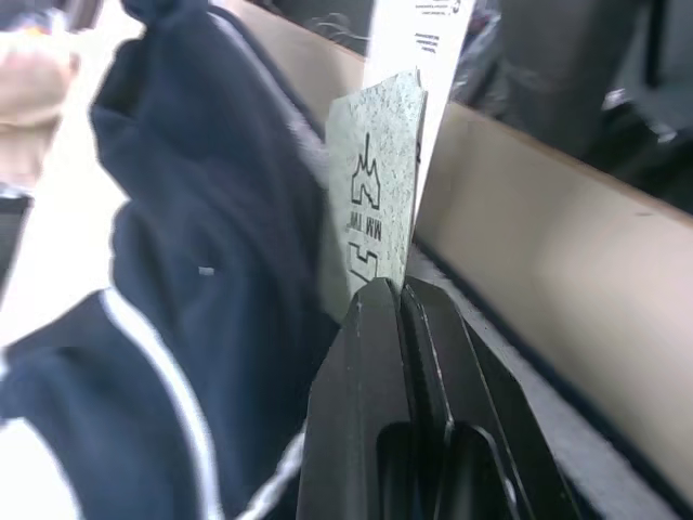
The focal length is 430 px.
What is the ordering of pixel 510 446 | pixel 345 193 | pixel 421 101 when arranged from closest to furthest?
pixel 510 446, pixel 421 101, pixel 345 193

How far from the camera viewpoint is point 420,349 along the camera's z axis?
6.8cm

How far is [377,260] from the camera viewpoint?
0.102m

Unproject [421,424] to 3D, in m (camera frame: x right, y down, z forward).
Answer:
(0.011, 0.023, 0.061)

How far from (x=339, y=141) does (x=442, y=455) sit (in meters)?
0.090

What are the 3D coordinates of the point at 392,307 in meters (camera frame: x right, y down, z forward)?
(0.008, 0.008, 0.077)

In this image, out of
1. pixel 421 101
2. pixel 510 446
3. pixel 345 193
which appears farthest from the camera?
pixel 345 193

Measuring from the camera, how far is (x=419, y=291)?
0.263 feet

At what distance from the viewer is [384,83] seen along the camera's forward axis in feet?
0.322

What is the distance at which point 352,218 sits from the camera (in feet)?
0.373

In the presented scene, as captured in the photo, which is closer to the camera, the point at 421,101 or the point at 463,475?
the point at 463,475

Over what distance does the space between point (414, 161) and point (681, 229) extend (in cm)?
6.2

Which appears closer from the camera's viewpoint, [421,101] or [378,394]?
[378,394]

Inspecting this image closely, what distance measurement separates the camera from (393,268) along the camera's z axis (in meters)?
0.095

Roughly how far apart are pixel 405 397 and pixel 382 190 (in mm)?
53

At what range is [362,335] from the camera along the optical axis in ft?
0.226

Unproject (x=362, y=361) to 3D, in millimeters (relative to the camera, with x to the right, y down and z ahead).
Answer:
(2, 15, 64)

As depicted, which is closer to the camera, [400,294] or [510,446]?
[510,446]

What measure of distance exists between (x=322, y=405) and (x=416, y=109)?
0.059 meters

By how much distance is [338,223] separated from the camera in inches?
4.75

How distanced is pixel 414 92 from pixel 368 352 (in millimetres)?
53

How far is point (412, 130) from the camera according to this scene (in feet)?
0.282

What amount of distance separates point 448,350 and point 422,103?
49 mm
